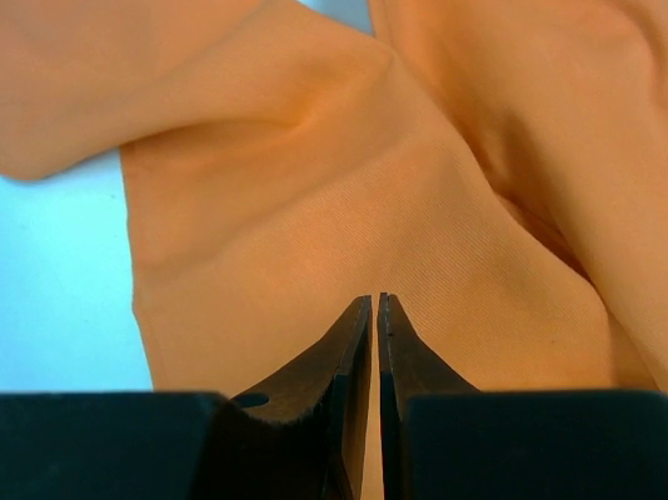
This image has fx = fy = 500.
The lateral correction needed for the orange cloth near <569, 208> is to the right.
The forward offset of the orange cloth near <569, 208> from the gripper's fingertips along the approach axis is 3 inches.
